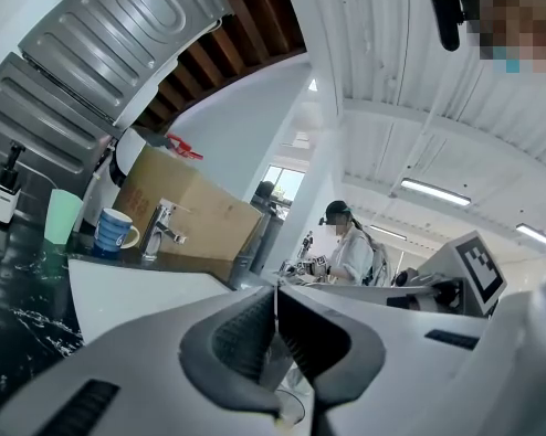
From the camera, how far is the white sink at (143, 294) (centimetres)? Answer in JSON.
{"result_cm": 26.3}
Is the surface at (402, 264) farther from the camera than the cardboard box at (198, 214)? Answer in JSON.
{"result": true}
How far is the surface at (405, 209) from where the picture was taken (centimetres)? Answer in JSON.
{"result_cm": 329.4}
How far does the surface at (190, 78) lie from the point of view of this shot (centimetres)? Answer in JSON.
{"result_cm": 132.4}
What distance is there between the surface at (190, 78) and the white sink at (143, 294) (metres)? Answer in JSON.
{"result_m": 2.035}
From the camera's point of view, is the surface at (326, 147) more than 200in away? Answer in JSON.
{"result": false}
